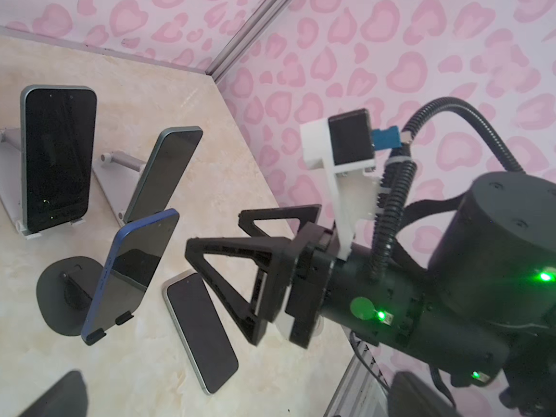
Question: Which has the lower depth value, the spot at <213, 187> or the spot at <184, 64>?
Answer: spot at <213, 187>

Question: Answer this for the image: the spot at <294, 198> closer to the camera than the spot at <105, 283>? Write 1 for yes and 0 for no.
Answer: 0

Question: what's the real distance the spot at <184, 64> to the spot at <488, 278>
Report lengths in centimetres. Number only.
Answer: 74.9

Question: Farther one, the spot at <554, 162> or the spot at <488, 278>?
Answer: spot at <554, 162>

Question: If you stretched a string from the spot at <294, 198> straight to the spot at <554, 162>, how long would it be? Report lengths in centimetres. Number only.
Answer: 47.9

